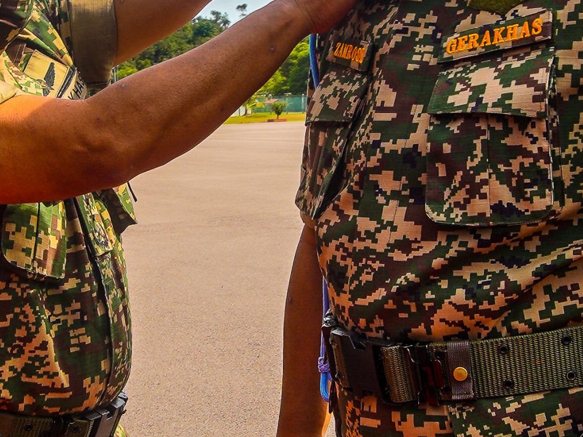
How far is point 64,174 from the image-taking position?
2024 mm

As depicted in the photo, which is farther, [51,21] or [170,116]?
[51,21]

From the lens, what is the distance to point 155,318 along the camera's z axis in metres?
8.11

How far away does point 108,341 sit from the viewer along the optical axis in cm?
239

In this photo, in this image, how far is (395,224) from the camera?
6.24ft

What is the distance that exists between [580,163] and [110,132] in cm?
90

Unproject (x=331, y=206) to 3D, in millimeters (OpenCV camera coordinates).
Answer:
(79, -26, 2045)

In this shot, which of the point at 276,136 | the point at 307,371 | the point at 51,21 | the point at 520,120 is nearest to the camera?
the point at 520,120

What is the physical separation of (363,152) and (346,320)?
1.09 ft

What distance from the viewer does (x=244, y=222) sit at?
1328 cm

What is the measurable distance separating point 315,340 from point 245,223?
10.9 metres

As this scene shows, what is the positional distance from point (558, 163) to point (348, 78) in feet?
1.73

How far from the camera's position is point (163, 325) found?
7.85m

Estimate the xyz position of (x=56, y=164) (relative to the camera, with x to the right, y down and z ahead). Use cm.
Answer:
(-48, -11, 201)

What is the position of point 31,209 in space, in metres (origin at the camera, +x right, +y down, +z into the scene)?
(-0.59, -0.02, 2.24)

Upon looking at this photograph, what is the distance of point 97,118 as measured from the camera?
2022mm

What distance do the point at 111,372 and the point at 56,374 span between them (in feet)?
0.65

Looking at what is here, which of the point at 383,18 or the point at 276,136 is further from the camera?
the point at 276,136

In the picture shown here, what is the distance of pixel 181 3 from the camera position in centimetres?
310

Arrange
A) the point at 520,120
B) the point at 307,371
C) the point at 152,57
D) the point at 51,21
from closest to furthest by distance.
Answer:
1. the point at 520,120
2. the point at 307,371
3. the point at 51,21
4. the point at 152,57

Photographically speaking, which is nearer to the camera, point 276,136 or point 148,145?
point 148,145

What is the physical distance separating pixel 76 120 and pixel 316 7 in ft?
1.79

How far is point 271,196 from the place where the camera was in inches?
637
